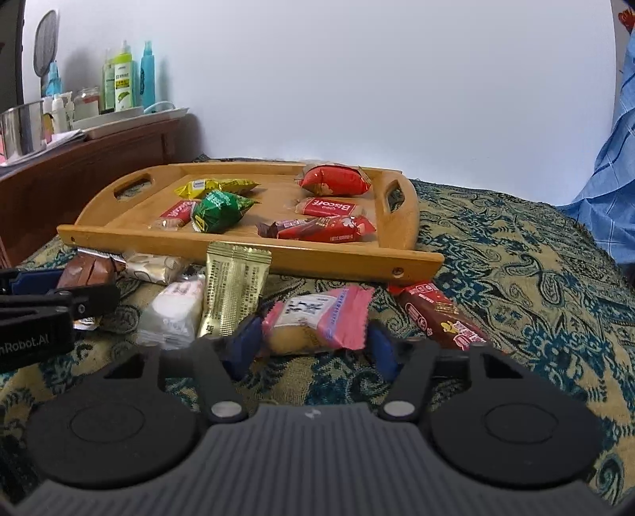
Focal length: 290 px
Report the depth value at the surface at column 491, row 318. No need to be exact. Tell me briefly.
Looks like 7 inches.
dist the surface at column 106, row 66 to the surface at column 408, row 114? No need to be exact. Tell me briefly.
Close to 29 inches.
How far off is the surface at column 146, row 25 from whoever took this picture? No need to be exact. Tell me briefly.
Close to 21 inches.
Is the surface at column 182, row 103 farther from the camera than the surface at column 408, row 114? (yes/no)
yes
